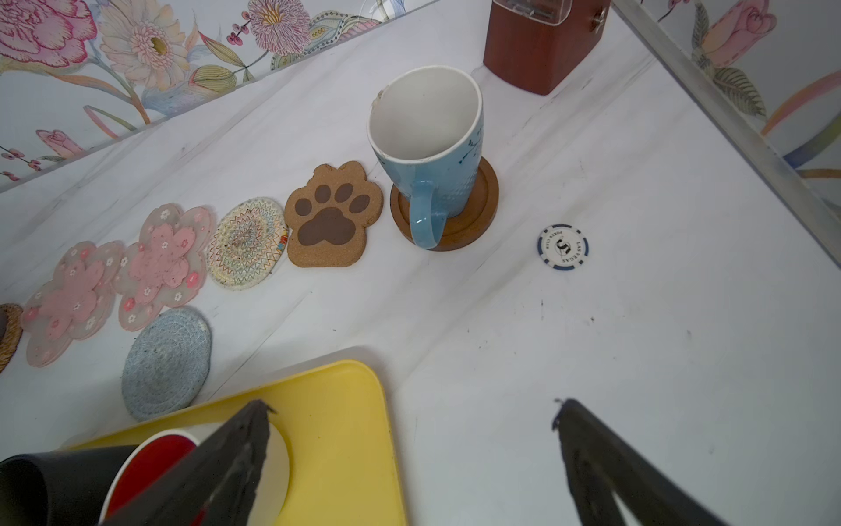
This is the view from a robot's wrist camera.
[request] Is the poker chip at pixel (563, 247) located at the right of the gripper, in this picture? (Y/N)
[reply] Y
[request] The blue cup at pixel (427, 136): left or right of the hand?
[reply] Right
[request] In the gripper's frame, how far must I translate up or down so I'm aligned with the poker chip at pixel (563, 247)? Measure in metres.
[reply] 0.027 metres down
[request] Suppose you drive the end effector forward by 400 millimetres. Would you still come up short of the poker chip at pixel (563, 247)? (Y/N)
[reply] N
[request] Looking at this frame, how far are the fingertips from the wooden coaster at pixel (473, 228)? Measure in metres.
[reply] About 0.201 metres
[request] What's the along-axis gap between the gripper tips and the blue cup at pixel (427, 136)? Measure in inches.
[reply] About 8.3 inches
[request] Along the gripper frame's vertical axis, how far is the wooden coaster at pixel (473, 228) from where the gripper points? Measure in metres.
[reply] 0.020 metres down
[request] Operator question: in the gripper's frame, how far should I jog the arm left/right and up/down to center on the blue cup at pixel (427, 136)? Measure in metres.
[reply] 0.019 metres right, 0.053 metres up
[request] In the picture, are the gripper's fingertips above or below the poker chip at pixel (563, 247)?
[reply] Below
